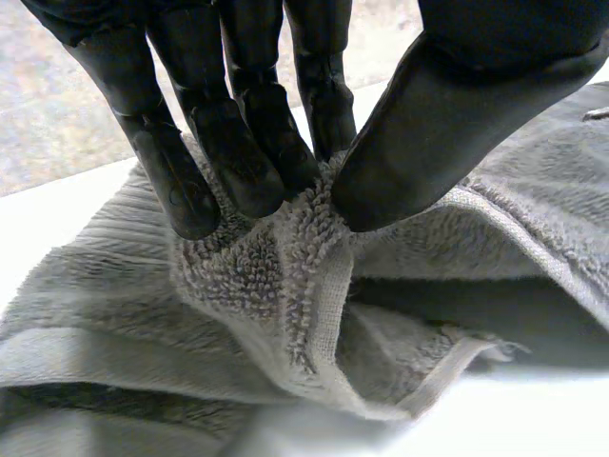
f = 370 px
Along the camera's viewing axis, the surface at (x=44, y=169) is 0.60 meters out.
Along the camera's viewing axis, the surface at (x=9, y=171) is 0.58 meters out.
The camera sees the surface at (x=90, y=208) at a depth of 0.49 meters.
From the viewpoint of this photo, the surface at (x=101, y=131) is 0.62 meters away.
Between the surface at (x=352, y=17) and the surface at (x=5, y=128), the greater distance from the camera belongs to the surface at (x=352, y=17).
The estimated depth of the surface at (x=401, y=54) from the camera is 0.85 meters.
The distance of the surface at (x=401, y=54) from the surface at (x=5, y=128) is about 0.77 meters.
